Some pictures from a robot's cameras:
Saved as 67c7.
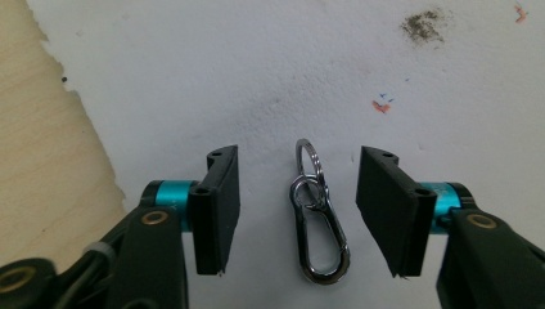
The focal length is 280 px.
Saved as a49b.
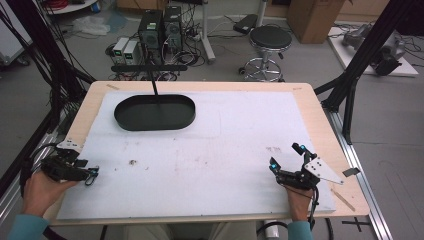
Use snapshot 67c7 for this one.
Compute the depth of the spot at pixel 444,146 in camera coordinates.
~5.5 inches.
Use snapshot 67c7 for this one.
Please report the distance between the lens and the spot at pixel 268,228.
~5.2 inches.
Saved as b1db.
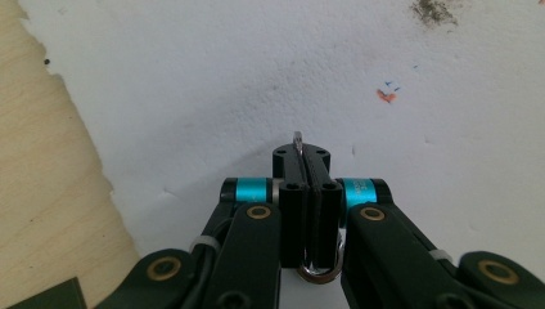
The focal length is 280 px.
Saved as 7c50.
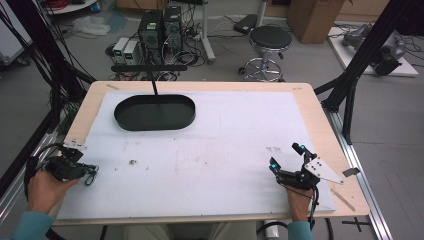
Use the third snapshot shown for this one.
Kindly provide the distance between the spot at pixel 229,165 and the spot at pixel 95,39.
~3.7 inches.
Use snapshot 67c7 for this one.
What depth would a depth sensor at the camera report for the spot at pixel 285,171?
~5.4 inches.
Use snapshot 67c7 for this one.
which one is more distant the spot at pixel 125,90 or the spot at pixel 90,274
The spot at pixel 125,90.
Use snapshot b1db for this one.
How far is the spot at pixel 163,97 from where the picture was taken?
~5.3 inches.
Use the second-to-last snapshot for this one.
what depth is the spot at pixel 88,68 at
~5.4 inches.
